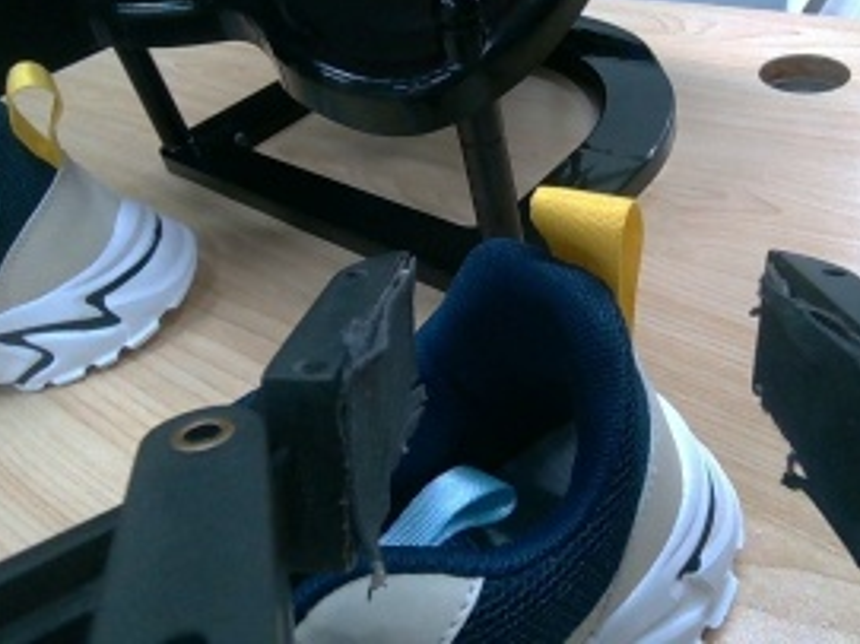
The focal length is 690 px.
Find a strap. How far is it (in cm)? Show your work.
Position in the image: (26, 77)
Endpoints: (34, 65), (34, 153)
Span in pixels = 153 - 65 = 88 px
Actual span ≈ 3.2 cm
Depth = focal length * actual span / span in pixels = 690 * 3.2 / 88 = 25.1 cm
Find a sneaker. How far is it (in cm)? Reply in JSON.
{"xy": [23, 271], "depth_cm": 25.7}
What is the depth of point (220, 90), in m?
0.49
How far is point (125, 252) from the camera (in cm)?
28.1
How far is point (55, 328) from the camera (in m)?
0.27
